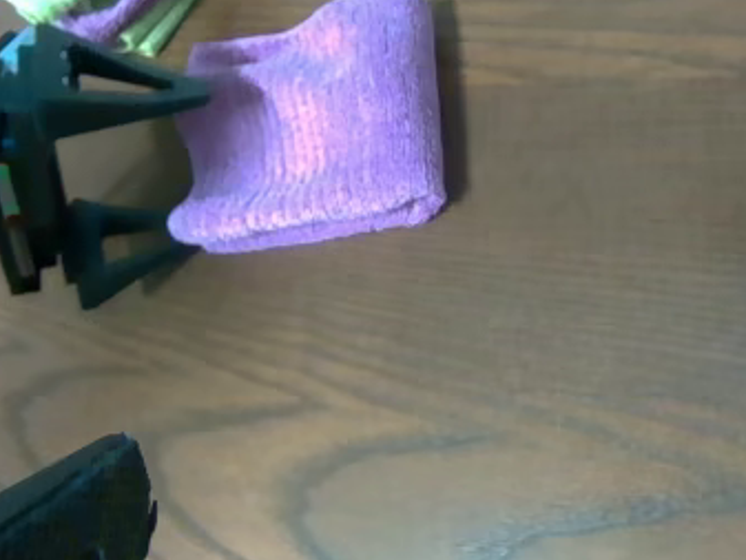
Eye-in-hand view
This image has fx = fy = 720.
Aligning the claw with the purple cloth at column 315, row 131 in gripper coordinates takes 3.4 inches to the left and 1.4 inches down.
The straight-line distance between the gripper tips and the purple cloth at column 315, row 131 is 11.5 inches.
